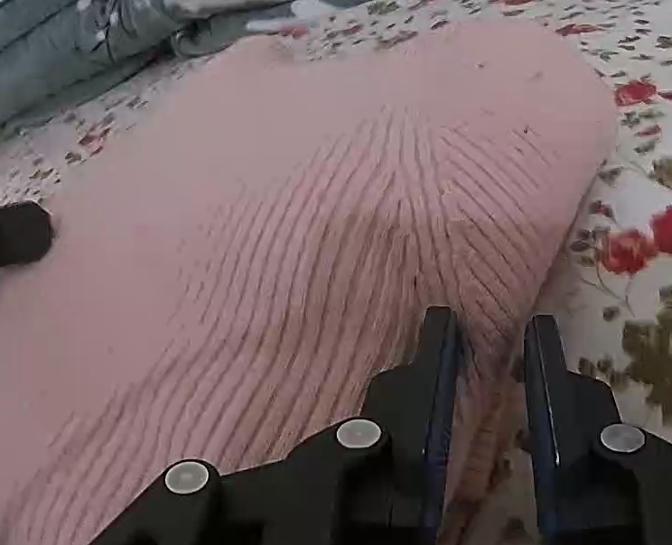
Which is at less depth: the point at x=494, y=471 or the point at x=635, y=133? Reply in plain English.
Answer:
The point at x=494, y=471 is nearer.
Need to know how much deeper the point at x=580, y=38 is than the point at x=666, y=286. Reply in plain English.
Answer:
136mm.
Where along the depth axis is the point at x=648, y=448, counting from the camera? Reply in plain English.
Answer:
69mm or so.
Guess how far the point at x=498, y=393 is from the lens. Reply in plain English.
Answer:
Roughly 114mm.
How much distance lies between the point at x=635, y=133 and the point at x=666, y=286, point to point? Reply in plain English.
Answer:
About 79mm apart.
Calculate the distance from the point at x=580, y=38 to the point at x=498, y=393. Reply in plain English.
Answer:
approx 233mm
Estimate, in the real 3D scene, the distance from the point at x=494, y=471 to the point at x=648, y=448. Reply in plain English.
Answer:
Approximately 52mm.
